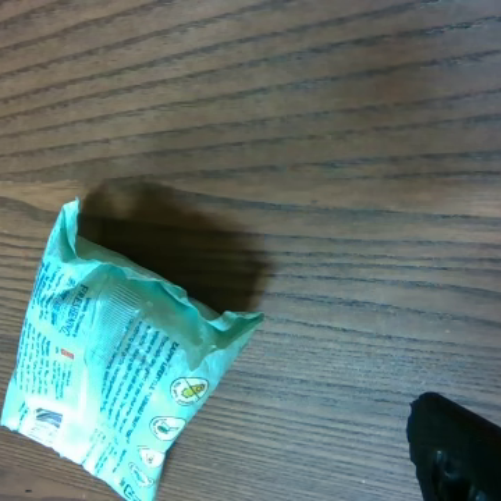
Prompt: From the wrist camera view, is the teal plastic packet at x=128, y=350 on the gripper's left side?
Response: Yes

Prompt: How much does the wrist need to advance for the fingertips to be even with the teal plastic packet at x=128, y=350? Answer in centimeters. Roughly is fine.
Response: 4 cm

